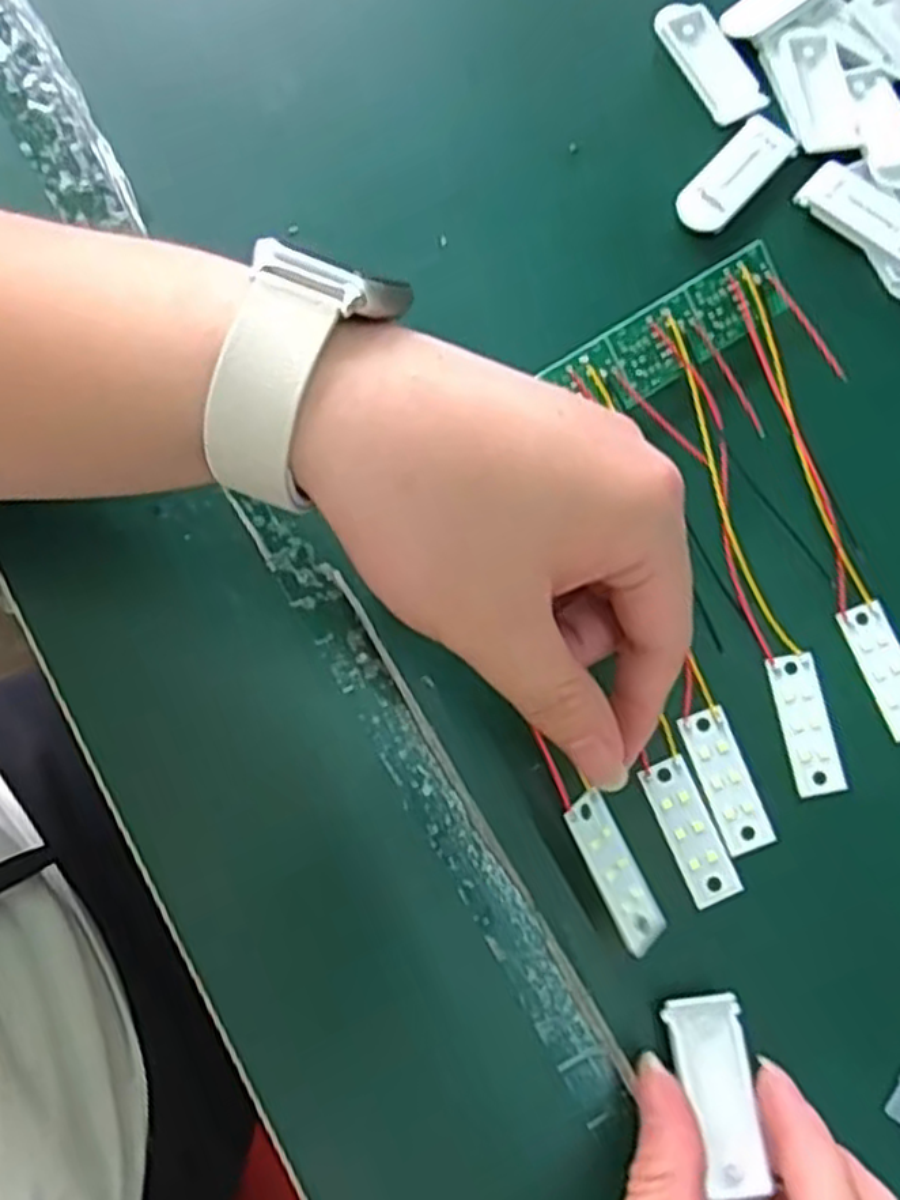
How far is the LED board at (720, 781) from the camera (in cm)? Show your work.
Edge pixels: (696, 712), (755, 850)
True size ≈ 4.9 cm
Apparent size = √((755 − 696)² + (850 − 712)²) = 150 px
Focal length ≈ 930 px
Depth = focal length × true size ÷ apparent size = 930 × 4.9 ÷ 150 = 30.4 cm
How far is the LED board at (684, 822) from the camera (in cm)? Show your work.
Edge pixels: (658, 762), (721, 902)
True size ≈ 4.9 cm
Apparent size = √((721 − 658)² + (902 − 762)²) = 154 px
Depth = focal length × true size ÷ apparent size = 930 × 4.9 ÷ 154 = 29.6 cm
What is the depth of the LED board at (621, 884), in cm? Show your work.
Edge pixels: (577, 798), (652, 947)
True size ≈ 4.7 cm
Apparent size = √((652 − 577)² + (947 − 798)²) = 167 px
Depth = focal length × true size ÷ apparent size = 930 × 4.7 ÷ 167 = 26.2 cm
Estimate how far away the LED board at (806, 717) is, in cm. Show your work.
Edge pixels: (787, 654), (825, 795)
True size ≈ 4.8 cm
Apparent size = √((825 − 787)² + (795 − 654)²) = 146 px
Depth = focal length × true size ÷ apparent size = 930 × 4.8 ÷ 146 = 30.6 cm
